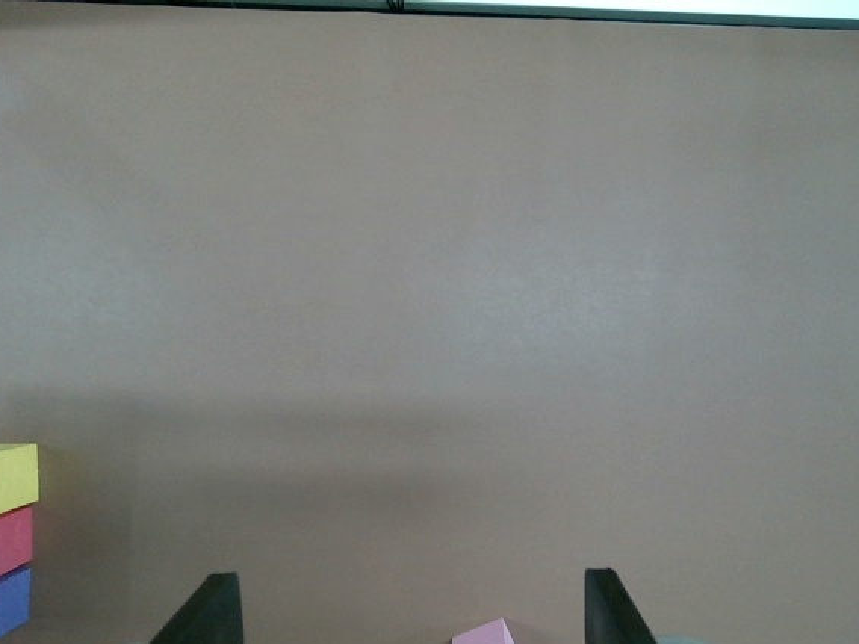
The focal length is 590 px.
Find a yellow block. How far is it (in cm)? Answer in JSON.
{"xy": [0, 469], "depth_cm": 58.5}
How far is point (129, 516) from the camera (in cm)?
63.7
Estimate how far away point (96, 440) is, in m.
0.64
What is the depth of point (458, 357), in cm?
62.0
